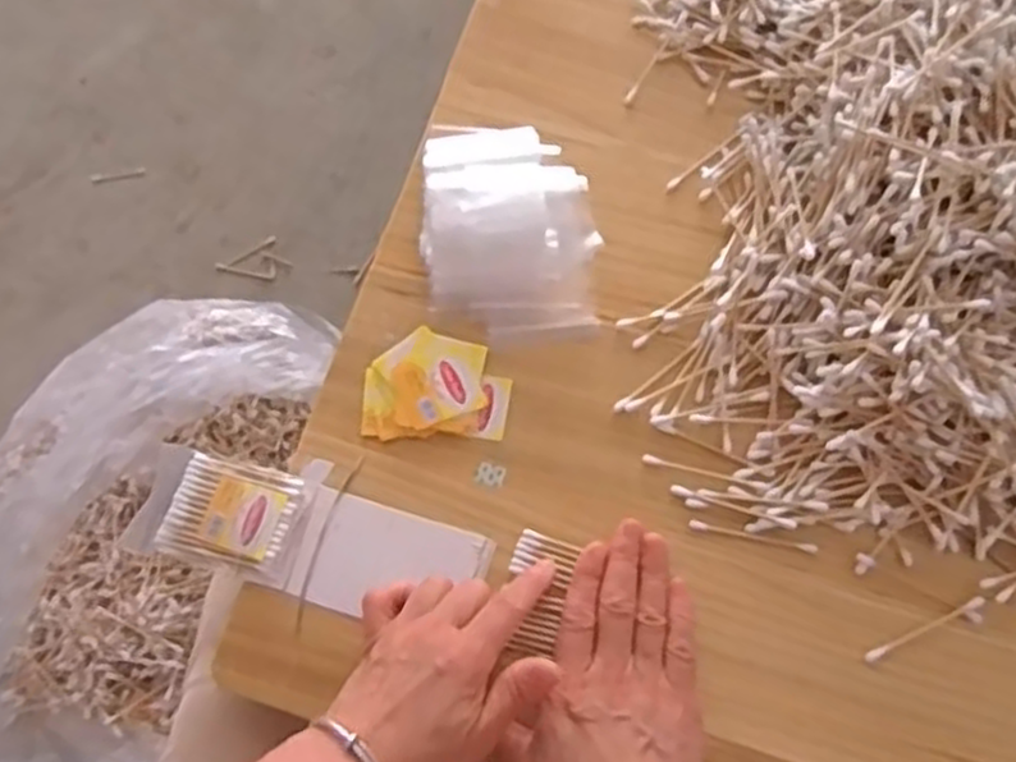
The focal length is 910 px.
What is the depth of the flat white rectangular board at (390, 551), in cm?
50.1
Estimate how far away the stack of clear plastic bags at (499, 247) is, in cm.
53.8
